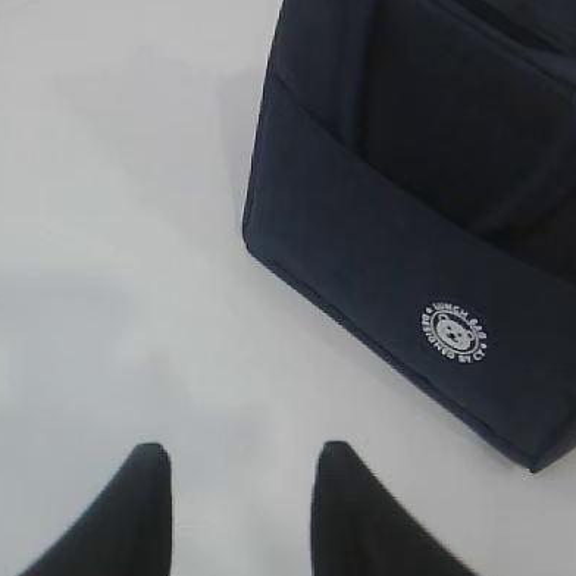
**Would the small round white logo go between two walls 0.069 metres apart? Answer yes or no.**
yes

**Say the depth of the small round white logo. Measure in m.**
about 0.330 metres

